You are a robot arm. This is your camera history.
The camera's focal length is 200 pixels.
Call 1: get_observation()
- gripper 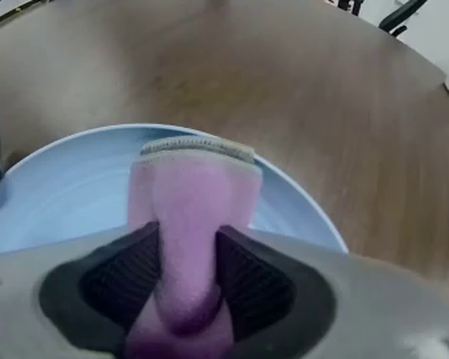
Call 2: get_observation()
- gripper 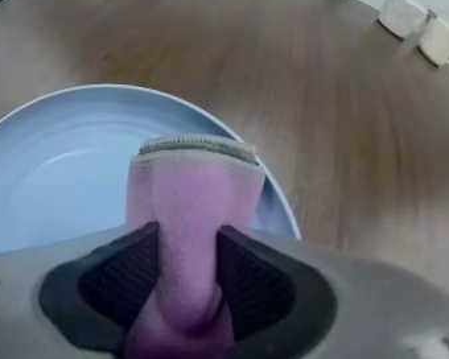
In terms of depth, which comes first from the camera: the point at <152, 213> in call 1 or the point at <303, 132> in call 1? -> point at <152, 213> in call 1
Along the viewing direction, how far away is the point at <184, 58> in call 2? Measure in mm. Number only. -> 188
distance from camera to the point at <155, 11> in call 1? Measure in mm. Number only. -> 254
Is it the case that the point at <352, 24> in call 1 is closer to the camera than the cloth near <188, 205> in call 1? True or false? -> false
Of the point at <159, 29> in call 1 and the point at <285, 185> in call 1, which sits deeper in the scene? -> point at <159, 29> in call 1
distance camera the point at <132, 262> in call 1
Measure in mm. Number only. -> 84
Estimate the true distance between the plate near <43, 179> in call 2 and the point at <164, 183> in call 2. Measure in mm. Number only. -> 100
